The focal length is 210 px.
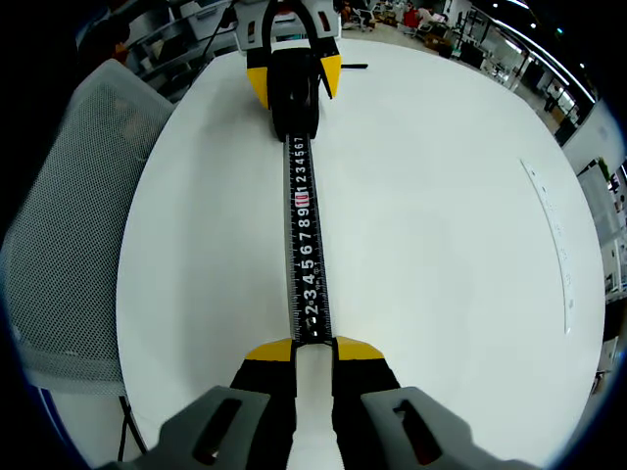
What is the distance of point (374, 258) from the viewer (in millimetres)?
149

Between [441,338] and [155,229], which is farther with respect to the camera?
[155,229]

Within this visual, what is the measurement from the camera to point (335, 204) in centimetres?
16.4

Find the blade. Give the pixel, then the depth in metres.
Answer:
(303, 235), 0.145 metres

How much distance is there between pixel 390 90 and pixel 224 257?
0.304 m

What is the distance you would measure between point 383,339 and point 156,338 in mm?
187

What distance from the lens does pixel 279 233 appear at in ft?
0.514

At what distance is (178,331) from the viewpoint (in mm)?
130

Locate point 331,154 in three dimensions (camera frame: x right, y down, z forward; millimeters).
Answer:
(14, -83, 183)

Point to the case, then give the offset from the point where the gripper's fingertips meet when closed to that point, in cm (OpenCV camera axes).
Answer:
(294, 88), offset (-2.2, -19.2, 1.5)

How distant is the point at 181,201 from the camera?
6.73 inches

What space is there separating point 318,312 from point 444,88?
1.396 ft

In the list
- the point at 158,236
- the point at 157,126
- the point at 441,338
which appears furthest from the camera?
the point at 157,126

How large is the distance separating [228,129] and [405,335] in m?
0.270

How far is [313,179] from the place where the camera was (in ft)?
0.531

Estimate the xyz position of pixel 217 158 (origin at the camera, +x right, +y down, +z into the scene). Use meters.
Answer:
(-0.103, -0.088, 0.187)

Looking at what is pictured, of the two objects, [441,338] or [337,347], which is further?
[441,338]

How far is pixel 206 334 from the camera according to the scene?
0.131 metres

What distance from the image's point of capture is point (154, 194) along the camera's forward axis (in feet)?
0.579
